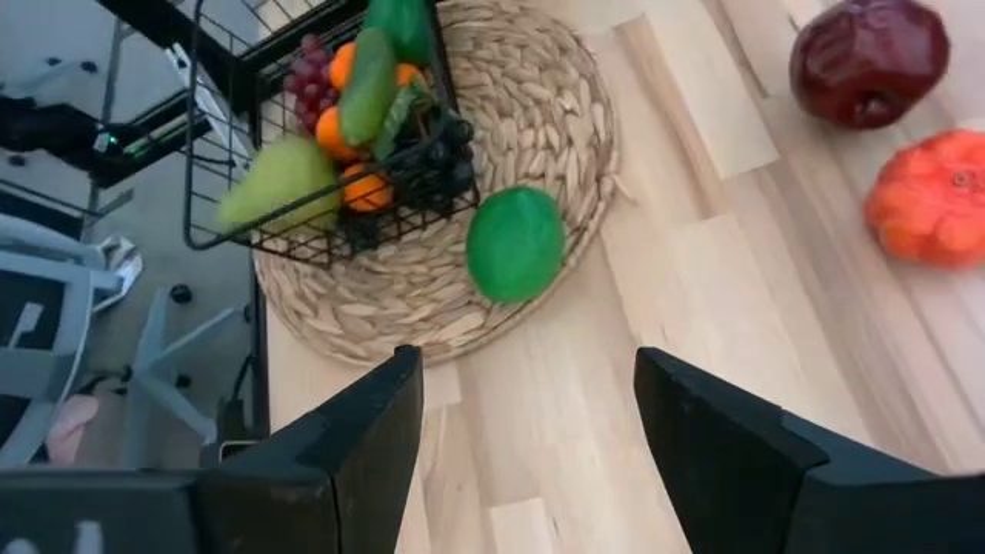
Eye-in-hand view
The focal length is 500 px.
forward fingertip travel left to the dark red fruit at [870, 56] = 8 inches
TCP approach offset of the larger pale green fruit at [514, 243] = 9 inches
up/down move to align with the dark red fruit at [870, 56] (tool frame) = up by 3 inches
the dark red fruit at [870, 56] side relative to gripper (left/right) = right
